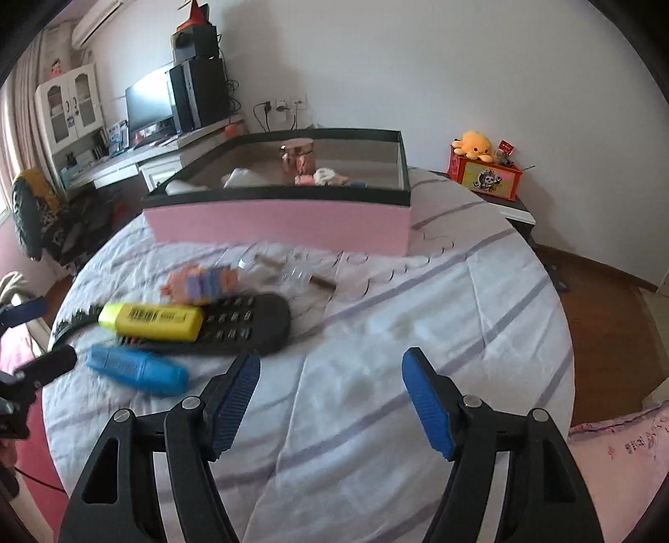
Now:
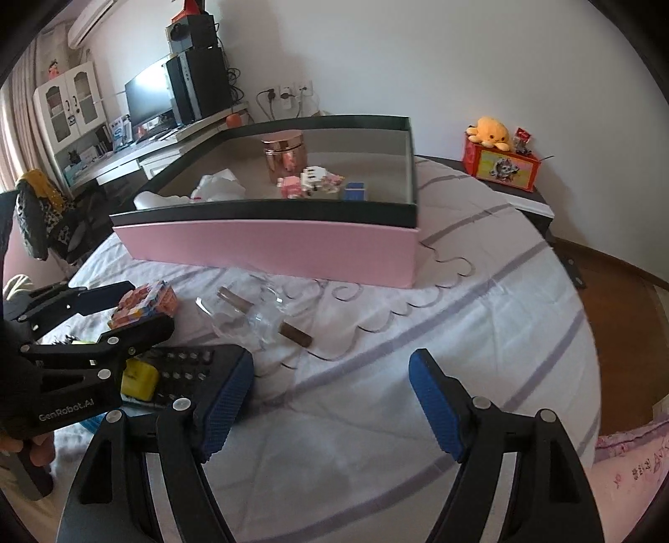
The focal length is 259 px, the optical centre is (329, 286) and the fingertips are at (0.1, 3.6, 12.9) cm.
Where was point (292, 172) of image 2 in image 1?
[303, 174]
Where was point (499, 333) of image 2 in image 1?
[477, 284]
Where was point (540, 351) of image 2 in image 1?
[511, 299]
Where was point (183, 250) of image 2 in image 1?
[211, 230]
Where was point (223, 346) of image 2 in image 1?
[263, 295]
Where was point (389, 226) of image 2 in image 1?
[388, 204]
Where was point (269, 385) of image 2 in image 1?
[303, 322]
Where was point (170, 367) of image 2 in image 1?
[216, 312]
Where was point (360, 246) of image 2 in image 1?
[368, 222]
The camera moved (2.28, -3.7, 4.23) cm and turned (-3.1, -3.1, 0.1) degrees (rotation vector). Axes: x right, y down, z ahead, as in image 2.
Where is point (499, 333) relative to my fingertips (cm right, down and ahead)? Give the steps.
In image 1: (477, 284)
Lens distortion: too large to triangulate
Estimated depth: about 12.3 cm
Right of the camera: about 9.8 cm
Down from the camera: about 2.7 cm
Offset = (right, down, depth) - fingertips = (9.8, 2.7, 12.3) - (0.1, 3.6, 12.9) = (9.7, -0.9, -0.6) cm
Would the fingertips close on that exact spot? no
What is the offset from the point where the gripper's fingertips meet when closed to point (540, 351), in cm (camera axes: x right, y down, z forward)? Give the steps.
In image 1: (511, 299)
Lens distortion: too large to triangulate
Estimated depth: about 11.0 cm
Right of the camera: about 12.4 cm
Down from the camera: about 3.8 cm
Offset = (right, down, depth) - fingertips = (12.4, 3.8, 11.0) - (0.1, 3.6, 12.9) = (12.3, 0.2, -1.9) cm
Would the fingertips close on that exact spot? no
